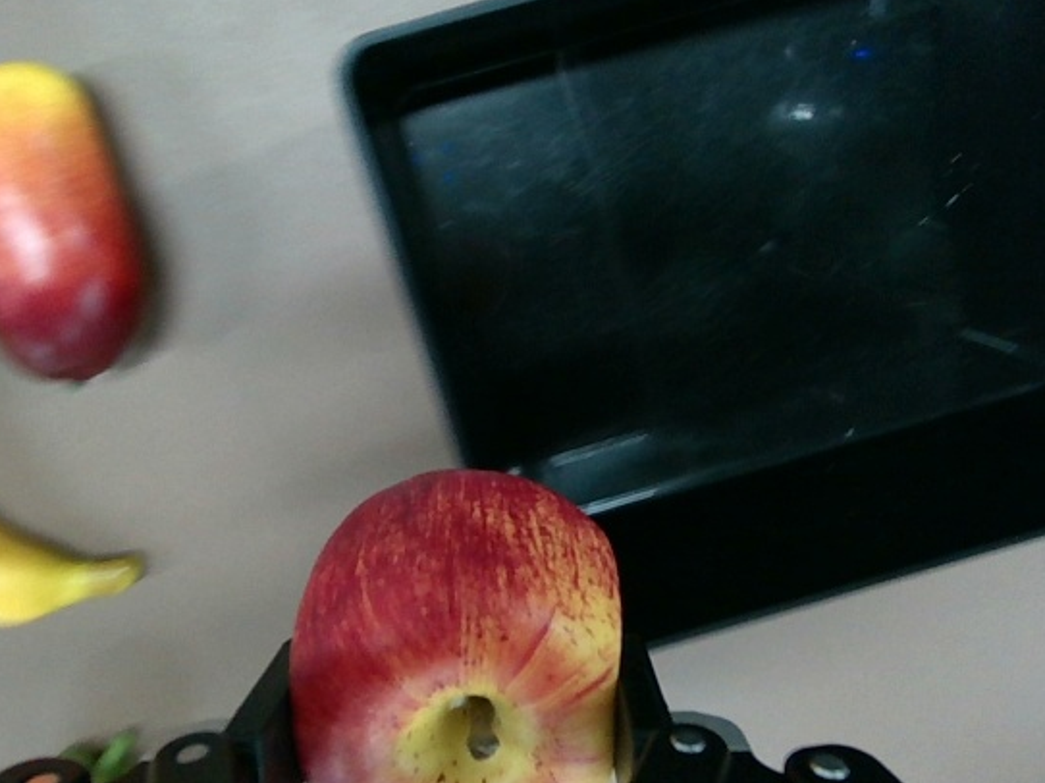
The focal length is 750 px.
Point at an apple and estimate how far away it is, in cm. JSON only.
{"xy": [455, 647], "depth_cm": 12.7}
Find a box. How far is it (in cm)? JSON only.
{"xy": [750, 209], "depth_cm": 34.5}
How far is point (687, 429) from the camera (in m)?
0.377
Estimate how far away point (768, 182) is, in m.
0.341
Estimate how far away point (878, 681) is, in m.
0.442
